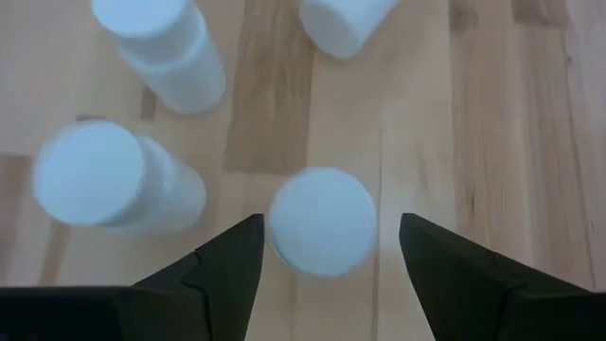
- Please report the left/right offset of the cap at column 323, row 212 from the gripper. Report lengths in cm.
- left 0.4cm
- Tell me the distance from the camera to the cap at column 323, row 212. Report lengths in cm.
- about 10.1cm
- Give the vertical distance between the gripper's pointing direction and the cap at column 323, row 212 in the hand-mounted camera view. Report lengths in cm.
- up 0.8cm
